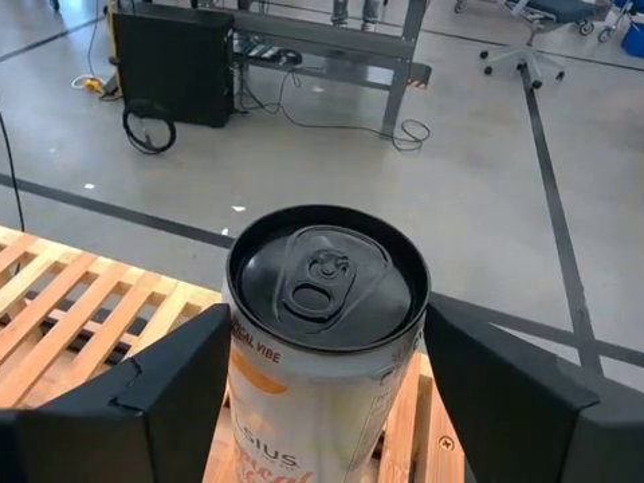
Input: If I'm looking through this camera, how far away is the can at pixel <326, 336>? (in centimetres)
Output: 11 centimeters.
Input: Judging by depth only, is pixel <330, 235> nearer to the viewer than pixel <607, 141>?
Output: Yes.
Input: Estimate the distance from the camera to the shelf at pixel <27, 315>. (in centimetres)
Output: 27 centimeters.
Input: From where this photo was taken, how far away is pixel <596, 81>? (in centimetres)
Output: 403 centimeters.
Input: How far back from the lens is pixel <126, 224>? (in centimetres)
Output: 186 centimeters.
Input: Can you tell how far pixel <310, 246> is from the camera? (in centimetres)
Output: 13 centimeters.
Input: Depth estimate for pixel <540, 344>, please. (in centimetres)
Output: 171 centimeters.
